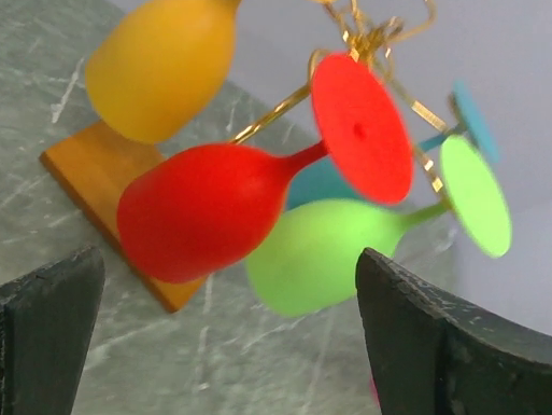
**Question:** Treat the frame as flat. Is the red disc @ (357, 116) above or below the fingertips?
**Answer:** Above.

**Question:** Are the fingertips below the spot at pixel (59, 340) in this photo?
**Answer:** No.

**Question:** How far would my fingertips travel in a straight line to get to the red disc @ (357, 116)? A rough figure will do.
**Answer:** Approx. 10 cm.

